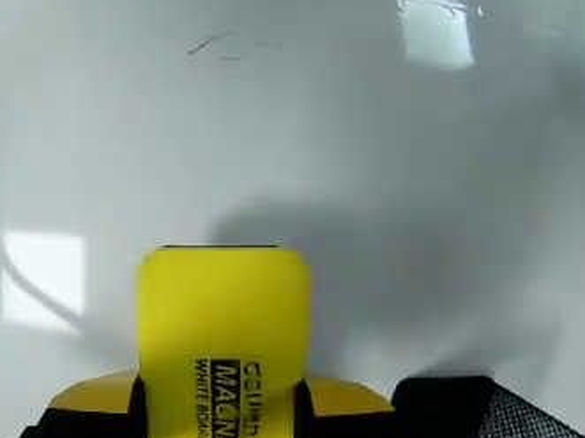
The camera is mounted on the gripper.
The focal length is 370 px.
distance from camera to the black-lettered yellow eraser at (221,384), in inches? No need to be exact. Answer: 4 in
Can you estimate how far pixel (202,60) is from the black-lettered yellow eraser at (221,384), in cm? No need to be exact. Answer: 14 cm
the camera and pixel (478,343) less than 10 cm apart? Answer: no
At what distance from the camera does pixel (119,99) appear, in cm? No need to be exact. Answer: 15 cm
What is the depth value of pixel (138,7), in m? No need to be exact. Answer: 0.15 m
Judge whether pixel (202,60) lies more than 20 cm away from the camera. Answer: no
